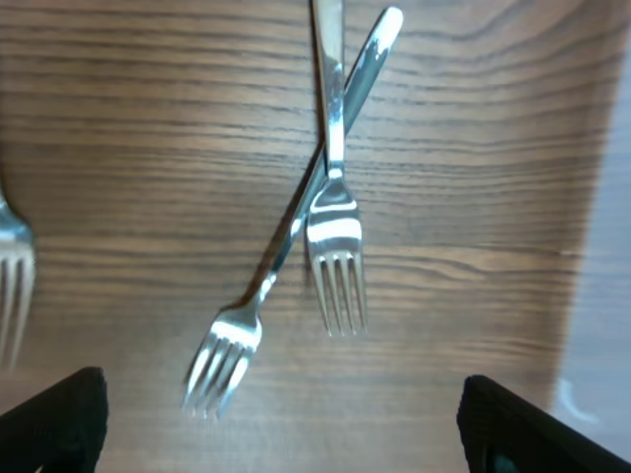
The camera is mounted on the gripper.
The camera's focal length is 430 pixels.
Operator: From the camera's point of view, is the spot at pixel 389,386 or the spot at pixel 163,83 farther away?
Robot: The spot at pixel 389,386 is deeper.
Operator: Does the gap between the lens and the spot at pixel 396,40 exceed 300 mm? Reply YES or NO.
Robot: NO
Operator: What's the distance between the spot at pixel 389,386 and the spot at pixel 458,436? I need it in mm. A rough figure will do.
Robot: Looks like 58 mm.
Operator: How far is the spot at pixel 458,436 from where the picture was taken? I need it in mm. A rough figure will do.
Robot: 251 mm from the camera.
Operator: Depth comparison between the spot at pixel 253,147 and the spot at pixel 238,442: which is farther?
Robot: The spot at pixel 238,442 sits farther back.
